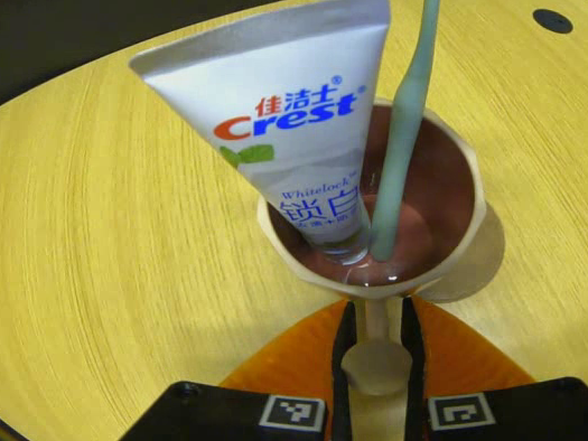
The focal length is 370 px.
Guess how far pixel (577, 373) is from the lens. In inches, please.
6.6
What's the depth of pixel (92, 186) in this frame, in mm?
302
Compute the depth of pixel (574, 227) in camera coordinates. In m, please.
0.208
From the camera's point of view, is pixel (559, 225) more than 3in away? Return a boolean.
true
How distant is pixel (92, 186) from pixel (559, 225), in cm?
39.6
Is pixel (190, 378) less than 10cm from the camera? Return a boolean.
false
